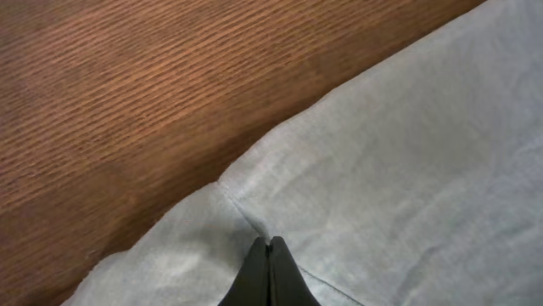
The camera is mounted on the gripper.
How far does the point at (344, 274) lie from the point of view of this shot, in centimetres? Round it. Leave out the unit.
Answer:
11
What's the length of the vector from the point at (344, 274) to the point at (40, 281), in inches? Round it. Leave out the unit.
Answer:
5
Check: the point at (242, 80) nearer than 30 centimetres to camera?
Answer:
yes
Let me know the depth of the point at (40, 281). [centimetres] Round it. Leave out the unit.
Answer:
11
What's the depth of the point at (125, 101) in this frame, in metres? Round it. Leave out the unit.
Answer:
0.12
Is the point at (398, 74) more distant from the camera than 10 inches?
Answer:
no
